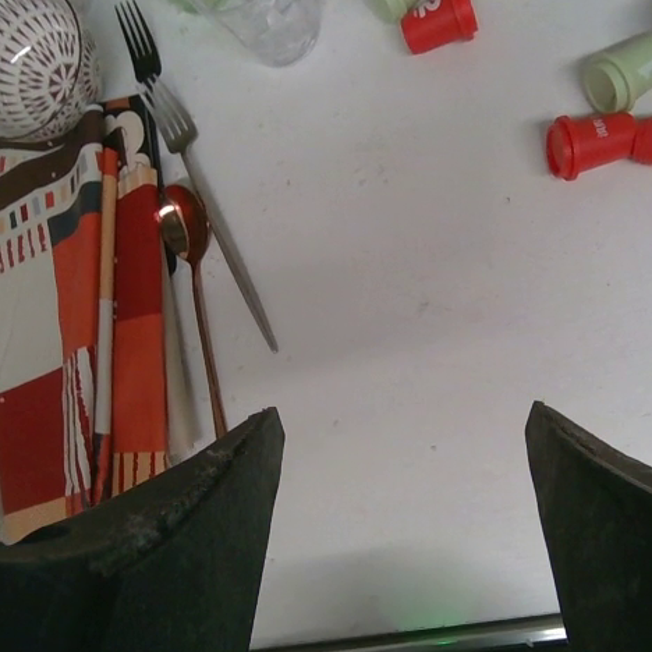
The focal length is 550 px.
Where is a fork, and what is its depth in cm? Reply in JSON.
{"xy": [177, 127], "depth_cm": 40.5}
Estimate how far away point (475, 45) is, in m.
0.350
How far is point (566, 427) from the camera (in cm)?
11.9
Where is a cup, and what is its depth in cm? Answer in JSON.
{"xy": [619, 74], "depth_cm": 29.6}
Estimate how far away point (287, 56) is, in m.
0.377
